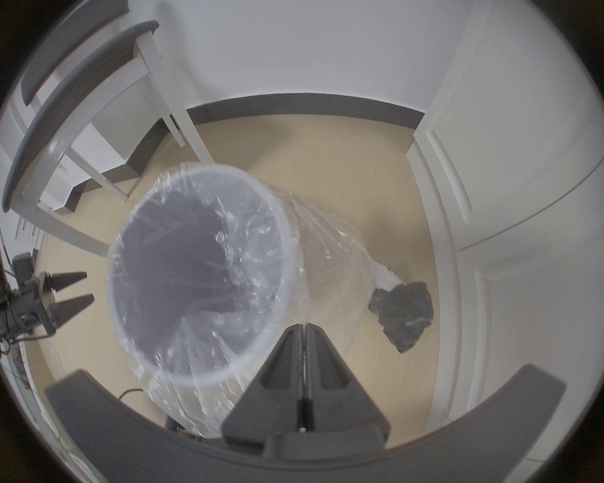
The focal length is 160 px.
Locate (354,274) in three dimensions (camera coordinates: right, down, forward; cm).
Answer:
(11.3, 7.0, 33.8)

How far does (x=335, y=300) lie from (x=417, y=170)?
47.9 centimetres

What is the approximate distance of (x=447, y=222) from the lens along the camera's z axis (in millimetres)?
315

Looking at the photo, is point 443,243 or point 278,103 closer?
point 443,243

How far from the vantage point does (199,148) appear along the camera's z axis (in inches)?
11.30

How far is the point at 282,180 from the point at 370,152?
0.32 meters

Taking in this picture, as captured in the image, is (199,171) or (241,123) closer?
(199,171)

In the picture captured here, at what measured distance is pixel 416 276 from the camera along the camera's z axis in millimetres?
357

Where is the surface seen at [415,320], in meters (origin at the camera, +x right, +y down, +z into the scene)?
(0.159, 0.109, 0.187)

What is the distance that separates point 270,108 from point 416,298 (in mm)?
767

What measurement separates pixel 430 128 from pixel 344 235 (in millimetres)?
405

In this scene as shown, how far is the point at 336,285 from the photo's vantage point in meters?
0.33

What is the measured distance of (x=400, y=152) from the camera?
0.49 meters

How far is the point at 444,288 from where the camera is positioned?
12.44 inches

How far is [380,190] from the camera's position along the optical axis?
1.435 feet

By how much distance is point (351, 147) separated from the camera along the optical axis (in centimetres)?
49.5

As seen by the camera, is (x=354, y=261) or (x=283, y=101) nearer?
(x=354, y=261)

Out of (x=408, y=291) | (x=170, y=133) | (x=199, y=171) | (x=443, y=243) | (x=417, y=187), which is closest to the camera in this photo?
(x=199, y=171)

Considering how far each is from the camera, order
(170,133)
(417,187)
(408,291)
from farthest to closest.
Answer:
(170,133)
(417,187)
(408,291)

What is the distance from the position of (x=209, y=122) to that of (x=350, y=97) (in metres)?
0.61

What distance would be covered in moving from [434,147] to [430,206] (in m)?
0.16

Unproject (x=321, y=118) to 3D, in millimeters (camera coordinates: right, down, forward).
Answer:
(78, -499, 556)

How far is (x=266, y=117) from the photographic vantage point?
56.3cm
